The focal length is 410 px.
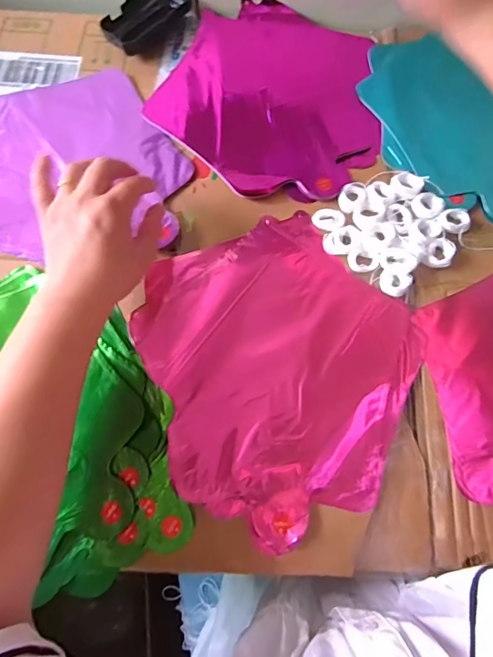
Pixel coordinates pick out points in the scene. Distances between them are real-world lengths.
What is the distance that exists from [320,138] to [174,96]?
16.8 cm

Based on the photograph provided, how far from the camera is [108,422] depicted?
356 millimetres

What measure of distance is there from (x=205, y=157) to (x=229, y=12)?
210mm

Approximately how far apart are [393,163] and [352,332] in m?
0.196

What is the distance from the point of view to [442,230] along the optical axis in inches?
15.23

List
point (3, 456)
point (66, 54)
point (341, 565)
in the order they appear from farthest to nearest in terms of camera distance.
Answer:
point (66, 54) → point (341, 565) → point (3, 456)

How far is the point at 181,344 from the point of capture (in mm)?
372

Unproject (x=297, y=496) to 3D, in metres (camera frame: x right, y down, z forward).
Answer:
(0.042, 0.135, 0.343)

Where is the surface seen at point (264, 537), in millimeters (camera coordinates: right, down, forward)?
(15, 161, 333)

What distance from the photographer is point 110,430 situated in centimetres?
35.4

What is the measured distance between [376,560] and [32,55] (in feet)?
2.039

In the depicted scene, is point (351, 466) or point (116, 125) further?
point (116, 125)

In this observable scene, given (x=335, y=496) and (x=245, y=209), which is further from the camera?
(x=245, y=209)

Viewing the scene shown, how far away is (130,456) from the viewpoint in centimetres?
35.2

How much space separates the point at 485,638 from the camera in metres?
0.222

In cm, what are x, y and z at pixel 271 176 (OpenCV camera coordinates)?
(2.5, -15.4, 41.0)

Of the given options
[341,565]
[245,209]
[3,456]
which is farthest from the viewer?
[245,209]

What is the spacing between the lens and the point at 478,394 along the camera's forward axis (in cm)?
37.0

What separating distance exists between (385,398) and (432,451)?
6.0 cm

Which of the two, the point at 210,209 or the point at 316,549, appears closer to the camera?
the point at 316,549

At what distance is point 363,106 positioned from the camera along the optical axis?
43.9 cm

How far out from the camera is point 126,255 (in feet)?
1.067

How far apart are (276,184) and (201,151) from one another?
0.088m
